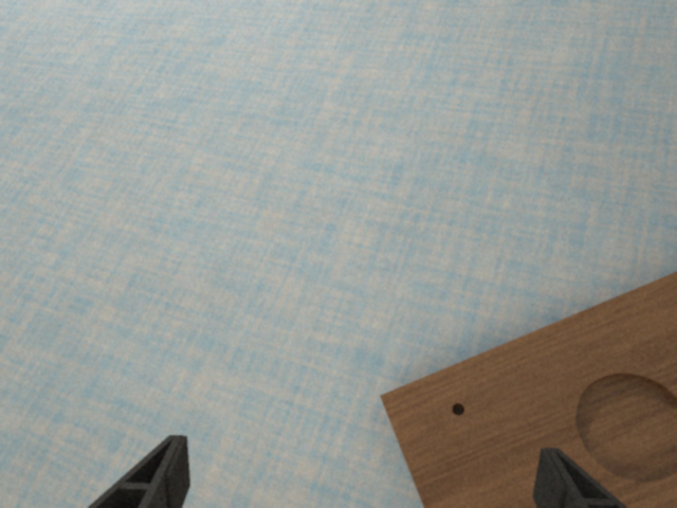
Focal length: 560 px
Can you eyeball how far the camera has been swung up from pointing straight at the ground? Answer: 32 deg.
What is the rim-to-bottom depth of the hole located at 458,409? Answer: 0.7 centimeters.
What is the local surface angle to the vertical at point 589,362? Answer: 90 deg.
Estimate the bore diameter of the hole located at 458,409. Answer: 0.5 centimeters.
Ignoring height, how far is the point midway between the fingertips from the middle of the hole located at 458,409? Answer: 4.1 centimeters.
